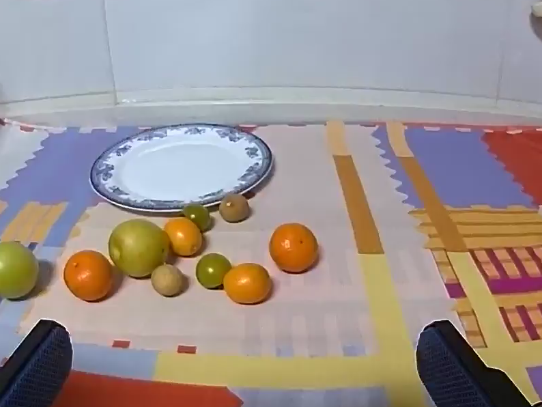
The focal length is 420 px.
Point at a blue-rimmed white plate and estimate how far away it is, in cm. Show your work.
Pixel: (181, 166)
Edges: (90, 180), (274, 158)
Span in pixels = √((274 - 90)² + (180 - 158)²) = 185 px
True span ≈ 21.9 cm
Depth = focal length × true span / span in pixels = 420 × 21.9 / 185 = 49.7 cm
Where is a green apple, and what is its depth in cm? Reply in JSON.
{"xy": [11, 269], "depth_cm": 30.6}
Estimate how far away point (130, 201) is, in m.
0.43
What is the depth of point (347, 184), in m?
0.47
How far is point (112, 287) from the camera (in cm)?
33.9
